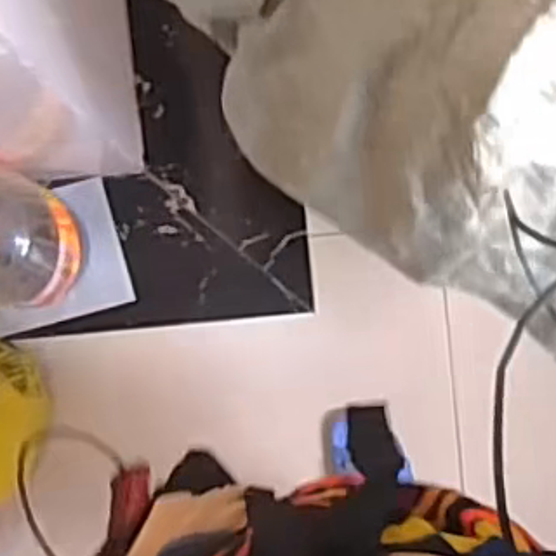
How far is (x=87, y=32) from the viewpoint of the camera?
1343 mm

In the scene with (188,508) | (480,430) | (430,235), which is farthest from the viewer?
(480,430)

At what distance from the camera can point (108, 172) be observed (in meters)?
1.400

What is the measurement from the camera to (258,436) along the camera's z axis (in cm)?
145.5

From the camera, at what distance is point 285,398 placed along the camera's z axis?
143.3 cm

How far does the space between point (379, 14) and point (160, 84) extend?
79.5 centimetres

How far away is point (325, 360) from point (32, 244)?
1.476ft

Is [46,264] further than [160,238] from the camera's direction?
No

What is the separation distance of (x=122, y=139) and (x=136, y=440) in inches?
17.66

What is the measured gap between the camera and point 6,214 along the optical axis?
1159mm

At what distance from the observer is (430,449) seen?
4.545ft

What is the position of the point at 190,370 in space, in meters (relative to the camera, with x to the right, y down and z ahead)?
(-0.129, 0.139, 1.464)

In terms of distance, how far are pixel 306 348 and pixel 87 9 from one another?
0.536 meters

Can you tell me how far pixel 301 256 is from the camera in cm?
140.1

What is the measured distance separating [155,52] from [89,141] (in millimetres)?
154

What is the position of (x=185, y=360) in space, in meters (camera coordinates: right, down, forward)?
(-0.137, 0.123, 1.465)

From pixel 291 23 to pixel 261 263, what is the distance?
0.671 metres

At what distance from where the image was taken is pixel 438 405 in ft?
4.541

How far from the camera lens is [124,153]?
1.403 metres

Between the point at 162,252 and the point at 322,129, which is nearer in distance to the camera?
the point at 322,129

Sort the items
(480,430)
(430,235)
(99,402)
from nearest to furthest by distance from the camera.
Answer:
1. (430,235)
2. (480,430)
3. (99,402)

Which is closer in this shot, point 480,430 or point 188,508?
point 188,508

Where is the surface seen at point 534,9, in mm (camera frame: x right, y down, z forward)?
(140, -146, 535)
